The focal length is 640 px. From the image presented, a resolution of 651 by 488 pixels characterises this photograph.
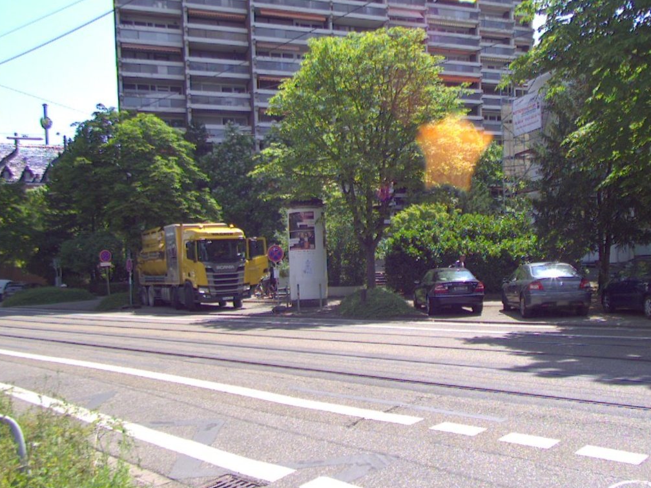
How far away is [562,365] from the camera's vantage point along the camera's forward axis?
836 centimetres

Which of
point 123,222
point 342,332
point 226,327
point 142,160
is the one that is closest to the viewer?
point 342,332

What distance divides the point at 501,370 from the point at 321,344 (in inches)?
177

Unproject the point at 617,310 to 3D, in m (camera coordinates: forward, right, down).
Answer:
(16.70, 7.79, 1.70)

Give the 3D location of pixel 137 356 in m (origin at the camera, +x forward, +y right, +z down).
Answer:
(11.55, -3.36, 1.96)

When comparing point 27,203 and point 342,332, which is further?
point 27,203

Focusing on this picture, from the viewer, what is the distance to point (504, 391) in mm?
6946

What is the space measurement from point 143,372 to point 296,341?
12.2 ft

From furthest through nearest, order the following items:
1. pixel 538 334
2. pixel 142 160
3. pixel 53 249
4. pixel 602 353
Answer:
1. pixel 53 249
2. pixel 142 160
3. pixel 538 334
4. pixel 602 353

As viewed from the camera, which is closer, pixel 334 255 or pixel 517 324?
pixel 517 324

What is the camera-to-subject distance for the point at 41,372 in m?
10.4

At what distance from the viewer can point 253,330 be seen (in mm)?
15762

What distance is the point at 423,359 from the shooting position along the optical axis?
9.51 m

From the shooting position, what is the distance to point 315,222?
25642 millimetres

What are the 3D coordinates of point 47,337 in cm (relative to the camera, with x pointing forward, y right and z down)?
(1617, -692, 227)

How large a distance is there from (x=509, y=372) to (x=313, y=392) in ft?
8.52

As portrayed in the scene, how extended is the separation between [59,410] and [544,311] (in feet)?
44.3

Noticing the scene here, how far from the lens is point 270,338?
534 inches

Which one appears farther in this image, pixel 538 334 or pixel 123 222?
pixel 123 222

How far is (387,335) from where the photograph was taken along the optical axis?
1295 centimetres

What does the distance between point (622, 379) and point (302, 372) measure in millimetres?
4173

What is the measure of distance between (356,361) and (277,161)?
16.2 meters

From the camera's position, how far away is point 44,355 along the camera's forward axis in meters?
12.7
